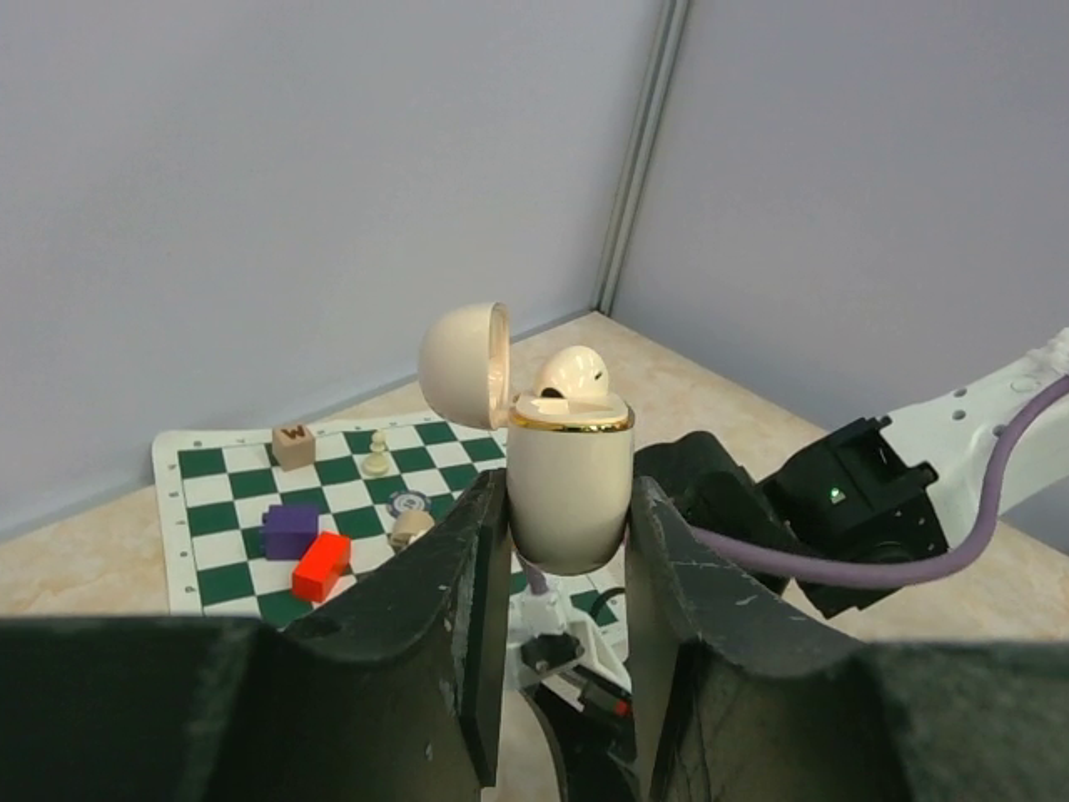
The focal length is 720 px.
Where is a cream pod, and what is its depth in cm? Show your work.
Location: (570, 421)
Endpoints: (468, 306), (617, 548)
Size in pixels = sqrt((617 - 468)**2 + (548 - 306)**2) = 284 px
Real size ~ 4.9 cm
Depth = focal length * real size / size in pixels = 720 * 4.9 / 284 = 12.4 cm
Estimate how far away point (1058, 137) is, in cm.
73.6
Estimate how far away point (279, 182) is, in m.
0.617
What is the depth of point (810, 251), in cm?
92.9
